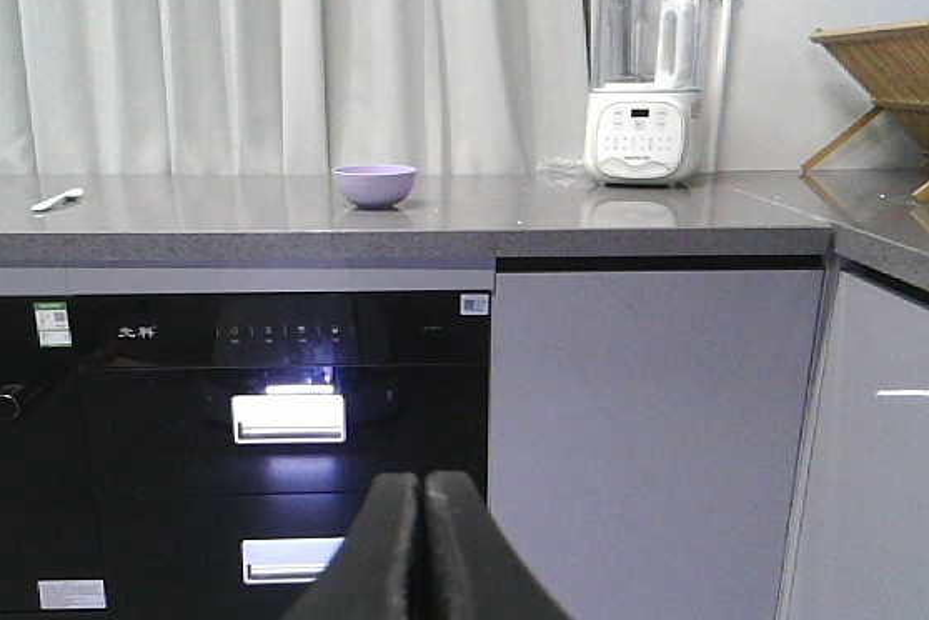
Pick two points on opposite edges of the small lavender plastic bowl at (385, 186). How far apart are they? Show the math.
Real span ≈ 11.2 cm
Edge pixels: (338, 186), (412, 186)
Span in pixels = 412 - 338 = 74 px
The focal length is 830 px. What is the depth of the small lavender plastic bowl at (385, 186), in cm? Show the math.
Distance = focal length × real span / span in pixels = 830 × 11.2 / 74 = 125.6 cm
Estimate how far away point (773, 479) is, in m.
1.257
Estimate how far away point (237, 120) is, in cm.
168.6
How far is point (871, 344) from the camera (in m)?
1.051
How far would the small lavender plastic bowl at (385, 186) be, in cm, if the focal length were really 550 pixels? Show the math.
Distance = focal length × real span / span in pixels = 550 × 11.2 / 74 = 83.2 cm
